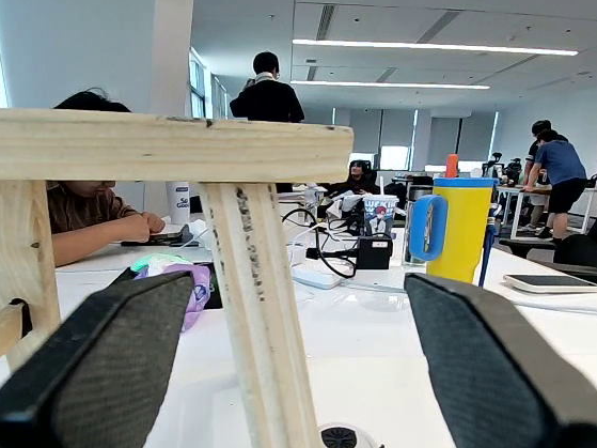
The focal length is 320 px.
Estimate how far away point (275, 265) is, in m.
0.160
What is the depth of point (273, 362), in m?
0.163
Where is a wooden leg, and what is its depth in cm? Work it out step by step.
Position in the image: (251, 259)
Edges: (232, 343), (299, 330)
Apparent size = √((299 - 232)² + (343 - 330)²) = 68 px
True size ≈ 3.5 cm
Distance = focal length × true size / apparent size = 320 × 3.5 / 68 = 16.5 cm
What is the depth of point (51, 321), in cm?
24.8
